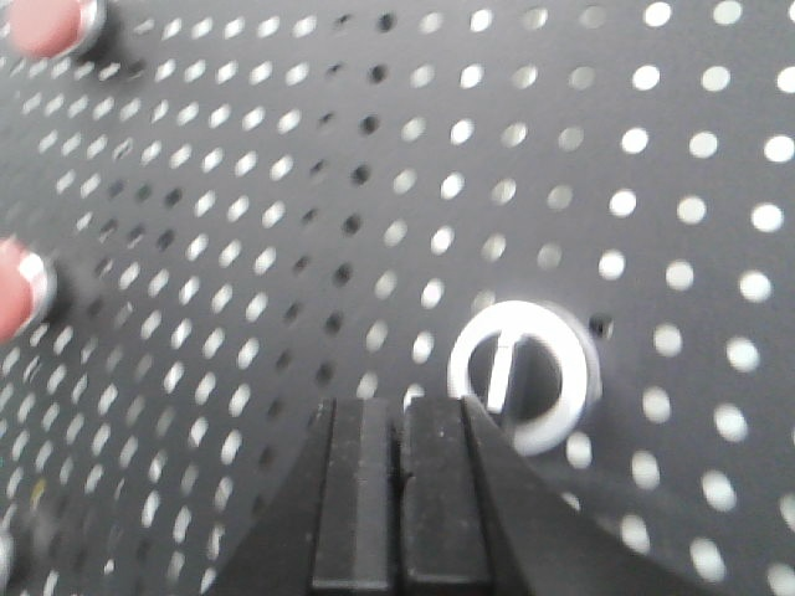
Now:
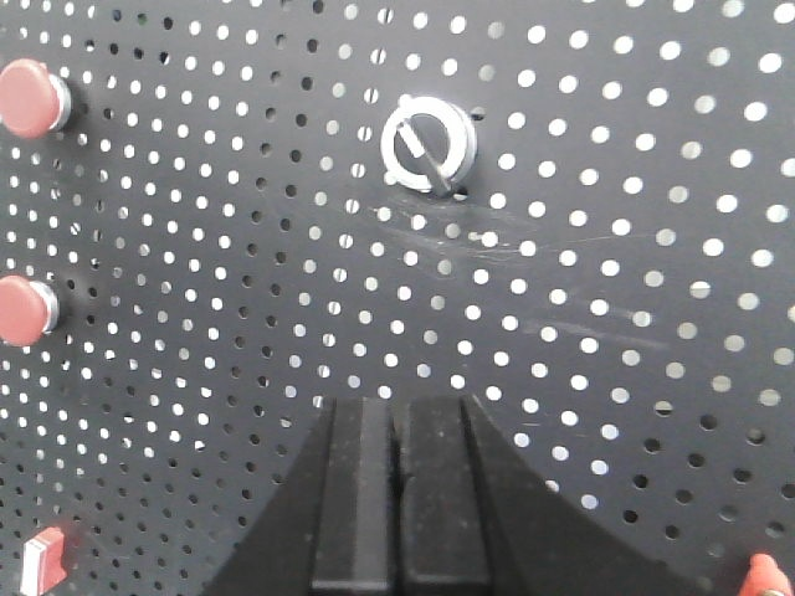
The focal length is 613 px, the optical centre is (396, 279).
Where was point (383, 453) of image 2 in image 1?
on the gripper
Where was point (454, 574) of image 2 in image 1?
on the gripper
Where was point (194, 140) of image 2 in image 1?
[195, 351]
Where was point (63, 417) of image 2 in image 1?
out of view
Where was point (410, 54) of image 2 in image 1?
[490, 238]
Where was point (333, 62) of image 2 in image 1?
[380, 250]
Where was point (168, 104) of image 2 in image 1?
[166, 303]
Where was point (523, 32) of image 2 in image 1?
[668, 208]
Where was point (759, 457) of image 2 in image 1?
out of view
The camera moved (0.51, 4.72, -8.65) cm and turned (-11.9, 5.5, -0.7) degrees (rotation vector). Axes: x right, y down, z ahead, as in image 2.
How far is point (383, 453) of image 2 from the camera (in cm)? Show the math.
Same point in image 1: it moves with the camera, so can't triangulate
Depth by eye ≈ 9.4 cm
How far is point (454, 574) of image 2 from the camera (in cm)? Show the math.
Same point in image 1: it moves with the camera, so can't triangulate
Depth by eye ≈ 7.0 cm
